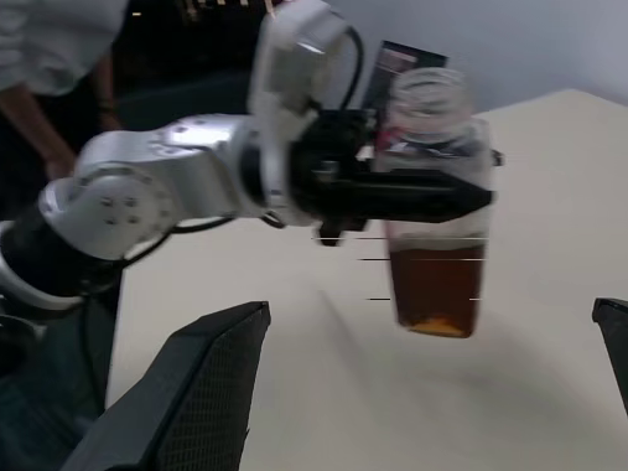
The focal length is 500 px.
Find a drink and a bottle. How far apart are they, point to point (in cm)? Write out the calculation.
Drink: at (437, 300), depth: about 31.7 cm
Bottle: at (432, 130), depth: about 25.0 cm
Offset in the image plane: about 9.1 cm
Depth offset = 31.7 - 25.0 = 6.7 cm
Distance = sqrt(offset in the image plane^2 + depth offset^2) = sqrt(9.1^2 + 6.7^2) = 11.3 cm
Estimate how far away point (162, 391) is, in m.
0.06
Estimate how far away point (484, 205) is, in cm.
25.5
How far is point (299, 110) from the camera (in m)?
0.25
